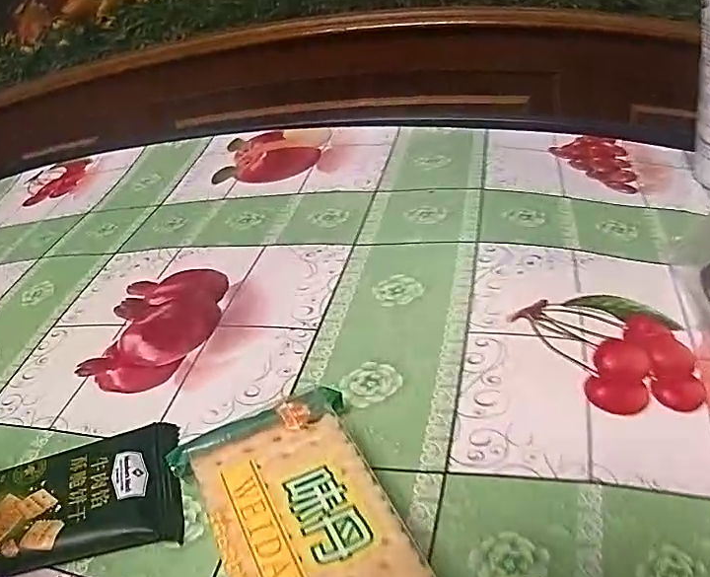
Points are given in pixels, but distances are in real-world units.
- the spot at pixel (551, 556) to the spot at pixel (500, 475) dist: 0.032 m
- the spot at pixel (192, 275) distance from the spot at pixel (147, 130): 0.988 m
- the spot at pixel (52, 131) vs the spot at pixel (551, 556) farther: the spot at pixel (52, 131)
